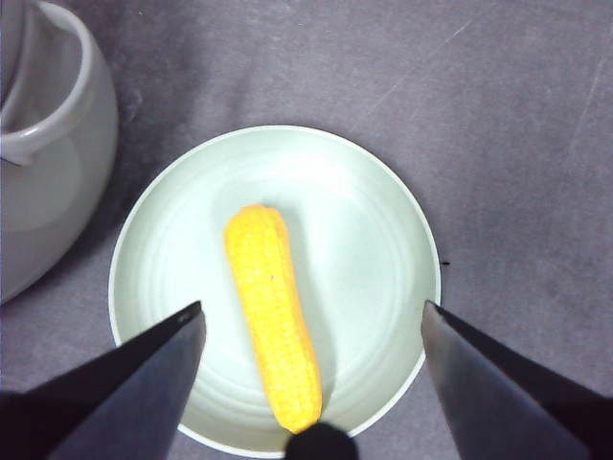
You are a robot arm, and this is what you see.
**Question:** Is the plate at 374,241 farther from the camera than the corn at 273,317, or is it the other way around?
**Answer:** the plate

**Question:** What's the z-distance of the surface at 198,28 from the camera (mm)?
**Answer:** 338 mm

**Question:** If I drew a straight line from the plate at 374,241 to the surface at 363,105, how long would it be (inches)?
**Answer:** 4.1 in

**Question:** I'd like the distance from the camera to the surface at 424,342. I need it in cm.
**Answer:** 12.9 cm

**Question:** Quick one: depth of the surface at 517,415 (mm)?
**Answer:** 84 mm

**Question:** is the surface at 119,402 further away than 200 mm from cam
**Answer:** nope

